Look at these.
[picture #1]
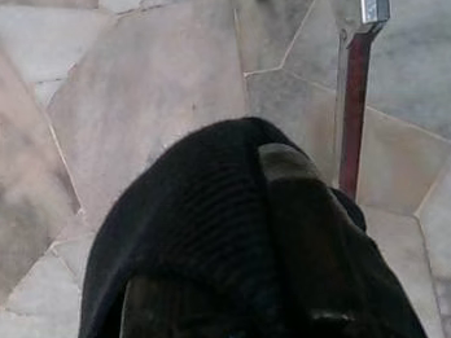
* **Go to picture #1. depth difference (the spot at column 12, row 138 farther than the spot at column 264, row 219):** 64.8 cm.
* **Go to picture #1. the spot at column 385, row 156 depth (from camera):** 73.1 cm.
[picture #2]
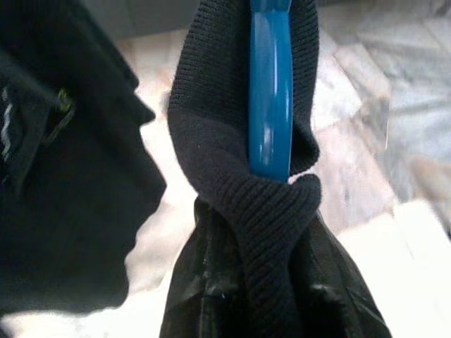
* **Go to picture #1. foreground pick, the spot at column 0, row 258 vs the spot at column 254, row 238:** The spot at column 254, row 238.
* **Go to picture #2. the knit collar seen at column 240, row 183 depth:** 6.1 cm.
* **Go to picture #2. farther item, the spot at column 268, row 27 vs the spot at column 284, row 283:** The spot at column 268, row 27.
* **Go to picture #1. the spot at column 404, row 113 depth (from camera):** 74.9 cm.
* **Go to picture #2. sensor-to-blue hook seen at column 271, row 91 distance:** 7.8 cm.
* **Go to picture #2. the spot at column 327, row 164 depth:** 89.1 cm.
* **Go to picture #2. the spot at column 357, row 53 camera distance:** 112.0 cm.
